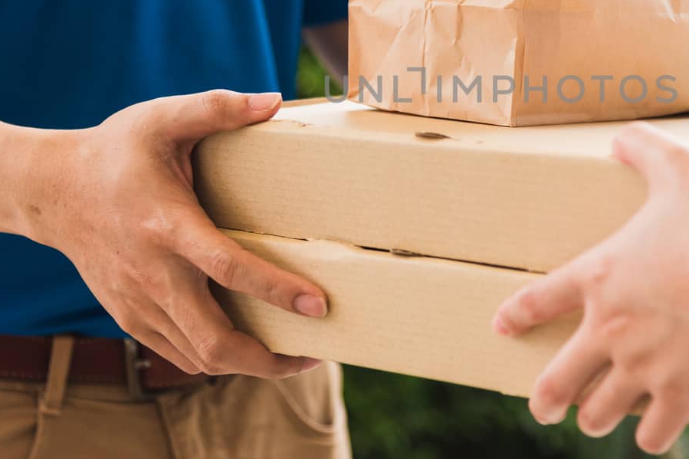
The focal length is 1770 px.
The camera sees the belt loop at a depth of 114.8 cm.
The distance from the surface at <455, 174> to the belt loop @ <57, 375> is 38.9 cm.
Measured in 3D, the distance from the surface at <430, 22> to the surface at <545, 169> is 16.6 cm.
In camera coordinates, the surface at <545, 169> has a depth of 87.6 cm.
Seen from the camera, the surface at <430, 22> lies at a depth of 100.9 cm.
